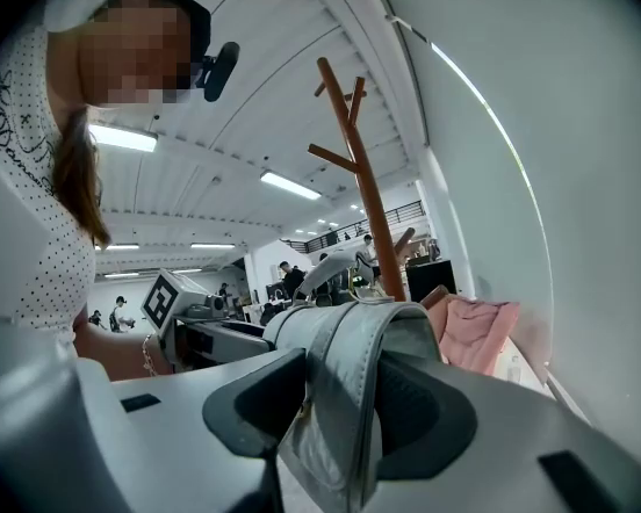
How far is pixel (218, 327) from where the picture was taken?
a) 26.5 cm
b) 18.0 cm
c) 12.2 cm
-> b
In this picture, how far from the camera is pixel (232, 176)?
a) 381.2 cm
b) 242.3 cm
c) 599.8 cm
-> b
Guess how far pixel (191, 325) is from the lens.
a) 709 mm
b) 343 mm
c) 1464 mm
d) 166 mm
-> d
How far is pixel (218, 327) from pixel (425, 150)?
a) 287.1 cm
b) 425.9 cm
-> a
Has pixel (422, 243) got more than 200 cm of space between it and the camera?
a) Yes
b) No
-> a
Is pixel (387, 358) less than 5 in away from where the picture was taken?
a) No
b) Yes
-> b
